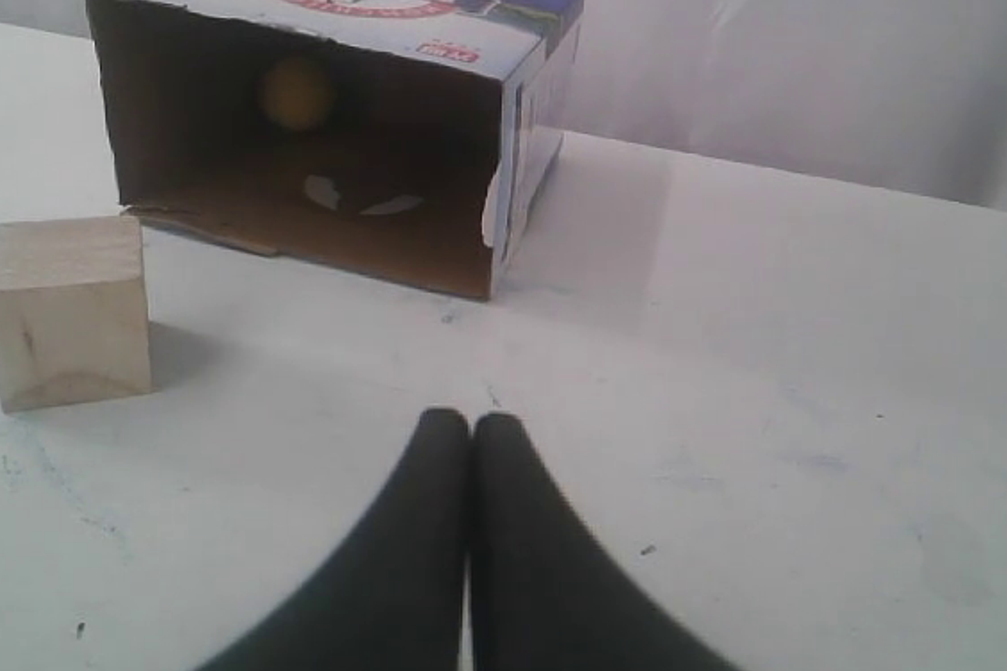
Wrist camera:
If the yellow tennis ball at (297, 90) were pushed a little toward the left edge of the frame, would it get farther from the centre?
yes
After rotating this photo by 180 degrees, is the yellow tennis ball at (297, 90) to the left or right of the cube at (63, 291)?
left
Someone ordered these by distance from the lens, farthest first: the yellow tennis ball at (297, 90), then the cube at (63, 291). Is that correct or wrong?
correct
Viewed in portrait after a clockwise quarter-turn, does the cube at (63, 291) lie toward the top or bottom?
top
